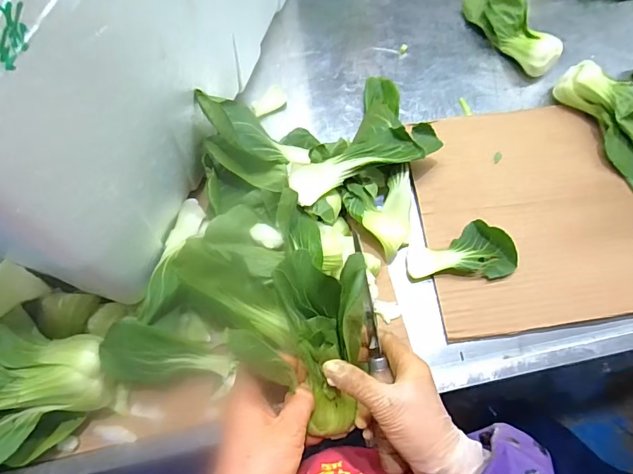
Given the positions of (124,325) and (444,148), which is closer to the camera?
(124,325)

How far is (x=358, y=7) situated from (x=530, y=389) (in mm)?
948

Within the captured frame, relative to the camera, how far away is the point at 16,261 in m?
0.423

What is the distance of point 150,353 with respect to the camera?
0.407m

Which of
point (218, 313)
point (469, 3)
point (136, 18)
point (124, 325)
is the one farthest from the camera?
point (469, 3)

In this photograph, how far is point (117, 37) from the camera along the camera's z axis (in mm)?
299

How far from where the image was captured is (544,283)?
463mm

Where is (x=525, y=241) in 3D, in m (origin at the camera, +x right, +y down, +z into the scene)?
(0.244, 0.007, 0.482)

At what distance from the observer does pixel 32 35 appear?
0.235m

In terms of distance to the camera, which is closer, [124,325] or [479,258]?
[124,325]

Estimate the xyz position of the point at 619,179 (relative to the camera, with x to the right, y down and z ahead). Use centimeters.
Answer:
(37.2, -7.0, 50.6)

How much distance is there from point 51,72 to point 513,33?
541 mm

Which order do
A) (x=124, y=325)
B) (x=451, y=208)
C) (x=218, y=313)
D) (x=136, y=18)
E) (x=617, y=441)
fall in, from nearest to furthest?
(x=136, y=18) → (x=124, y=325) → (x=218, y=313) → (x=451, y=208) → (x=617, y=441)

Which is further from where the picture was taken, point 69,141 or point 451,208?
point 451,208

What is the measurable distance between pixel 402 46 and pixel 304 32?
13.9 centimetres

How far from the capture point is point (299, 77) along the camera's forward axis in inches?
23.26

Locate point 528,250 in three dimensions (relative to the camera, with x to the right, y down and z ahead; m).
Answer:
(0.245, 0.016, 0.477)

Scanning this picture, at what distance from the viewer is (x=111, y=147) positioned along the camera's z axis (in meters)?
0.326

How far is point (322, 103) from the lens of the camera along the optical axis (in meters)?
0.577

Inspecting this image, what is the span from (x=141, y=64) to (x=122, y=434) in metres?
0.349

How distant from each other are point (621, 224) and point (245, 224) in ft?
1.434

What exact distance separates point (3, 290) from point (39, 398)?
0.116m

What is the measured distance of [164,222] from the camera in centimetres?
46.5
